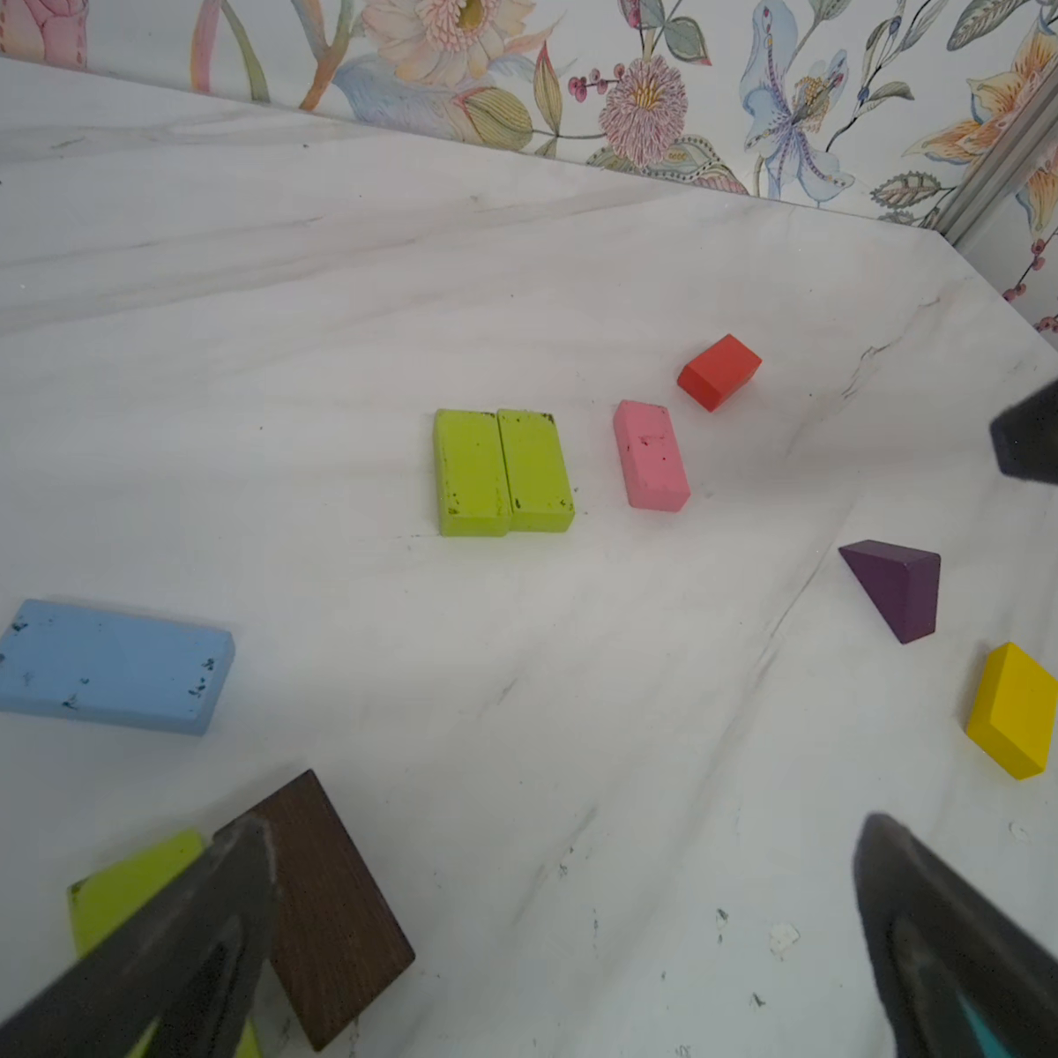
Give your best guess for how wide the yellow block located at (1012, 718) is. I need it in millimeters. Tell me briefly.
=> The yellow block located at (1012, 718) measures 39 mm across.
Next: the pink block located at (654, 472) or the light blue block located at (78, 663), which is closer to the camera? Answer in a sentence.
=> Between the pink block located at (654, 472) and the light blue block located at (78, 663), the one that comes first in depth is the light blue block.
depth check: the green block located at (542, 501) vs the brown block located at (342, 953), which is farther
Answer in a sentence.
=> In terms of distance to the camera, between the green block located at (542, 501) and the brown block located at (342, 953) the larger belongs to the green block.
